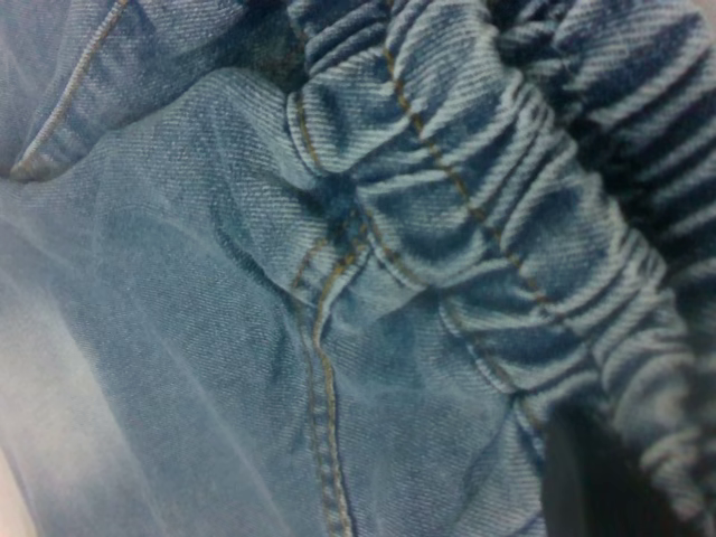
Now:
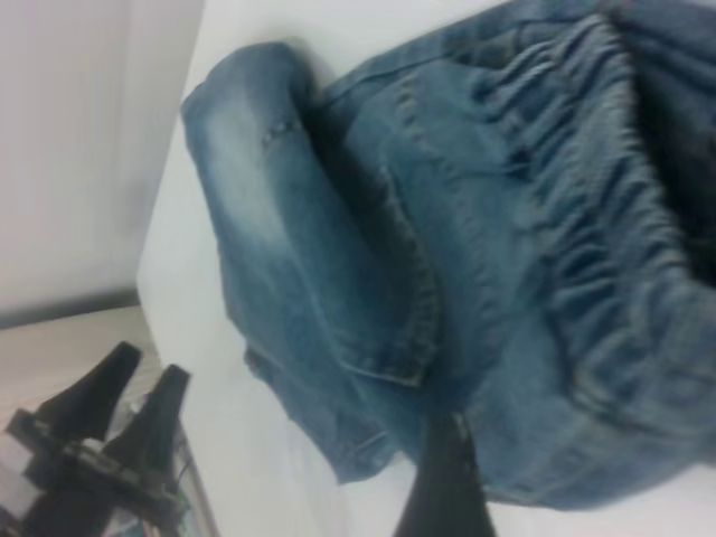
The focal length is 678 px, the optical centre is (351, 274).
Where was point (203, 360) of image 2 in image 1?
out of view
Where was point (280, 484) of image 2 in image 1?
out of view
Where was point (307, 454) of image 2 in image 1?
out of view
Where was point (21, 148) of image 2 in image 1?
out of view
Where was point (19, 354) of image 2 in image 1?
out of view
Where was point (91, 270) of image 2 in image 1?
out of view
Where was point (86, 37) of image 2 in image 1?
out of view
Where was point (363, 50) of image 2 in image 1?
out of view
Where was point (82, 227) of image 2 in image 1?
out of view
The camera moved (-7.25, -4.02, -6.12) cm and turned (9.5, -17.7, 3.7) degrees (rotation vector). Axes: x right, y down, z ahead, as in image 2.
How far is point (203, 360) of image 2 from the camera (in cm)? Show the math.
In image 1: out of view, so can't triangulate
Estimated depth ≈ 80.0 cm
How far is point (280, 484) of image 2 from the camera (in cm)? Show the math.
In image 1: out of view, so can't triangulate
Estimated depth ≈ 65.8 cm
